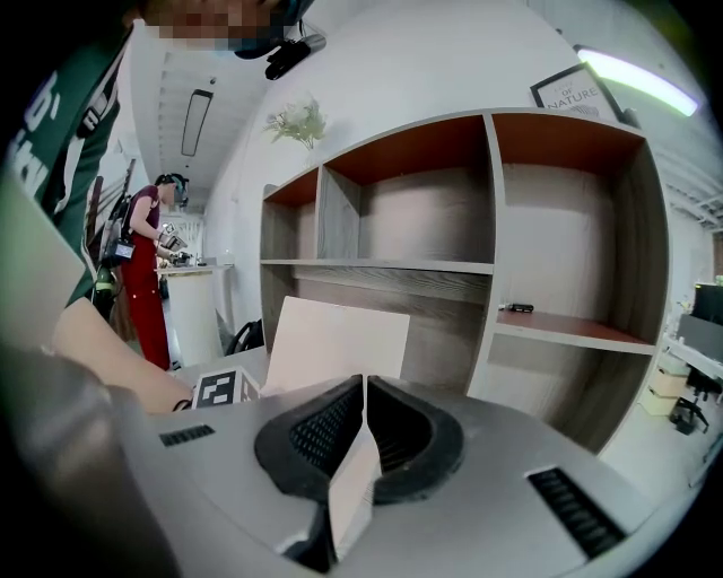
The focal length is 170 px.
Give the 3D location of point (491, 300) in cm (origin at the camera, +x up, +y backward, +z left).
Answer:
(-1.4, -18.0, -15.5)

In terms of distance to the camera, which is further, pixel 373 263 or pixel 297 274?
pixel 297 274

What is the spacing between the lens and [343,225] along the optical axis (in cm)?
39.7

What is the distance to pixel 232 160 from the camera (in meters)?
1.404

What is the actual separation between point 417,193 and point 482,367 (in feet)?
1.169

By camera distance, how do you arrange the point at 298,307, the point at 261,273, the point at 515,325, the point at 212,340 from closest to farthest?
the point at 515,325
the point at 298,307
the point at 261,273
the point at 212,340

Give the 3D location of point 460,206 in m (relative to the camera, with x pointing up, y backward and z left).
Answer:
(0.167, -0.297, -0.191)

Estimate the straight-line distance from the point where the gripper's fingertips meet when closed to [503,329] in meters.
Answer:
0.188

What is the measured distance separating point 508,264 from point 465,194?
16.0cm

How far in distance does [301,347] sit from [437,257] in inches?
14.82

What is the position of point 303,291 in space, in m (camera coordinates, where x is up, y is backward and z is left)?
(-0.009, -0.611, 0.227)

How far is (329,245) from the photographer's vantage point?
36.8cm

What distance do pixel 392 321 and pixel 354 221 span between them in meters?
0.266

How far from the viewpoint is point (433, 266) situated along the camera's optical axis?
0.692 ft

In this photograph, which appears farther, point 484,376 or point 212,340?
point 212,340

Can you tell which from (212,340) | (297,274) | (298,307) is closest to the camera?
(298,307)

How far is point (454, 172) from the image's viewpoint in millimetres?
292

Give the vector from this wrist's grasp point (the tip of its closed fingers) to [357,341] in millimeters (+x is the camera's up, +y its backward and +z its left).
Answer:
(-60, -253, 9)

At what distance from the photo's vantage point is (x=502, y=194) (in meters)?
0.157

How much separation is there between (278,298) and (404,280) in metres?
0.483

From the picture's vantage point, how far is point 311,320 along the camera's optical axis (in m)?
0.412

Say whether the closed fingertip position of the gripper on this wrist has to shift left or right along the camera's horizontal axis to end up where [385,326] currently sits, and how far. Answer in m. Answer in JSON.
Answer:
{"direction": "right", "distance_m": 0.051}

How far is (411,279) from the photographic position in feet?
1.141

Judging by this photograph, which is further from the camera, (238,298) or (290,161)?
(238,298)

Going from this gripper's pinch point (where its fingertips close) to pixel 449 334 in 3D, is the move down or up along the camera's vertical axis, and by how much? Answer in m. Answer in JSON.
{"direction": "down", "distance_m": 0.040}

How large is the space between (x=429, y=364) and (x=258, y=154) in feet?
5.095

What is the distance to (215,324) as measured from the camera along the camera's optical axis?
0.949 metres
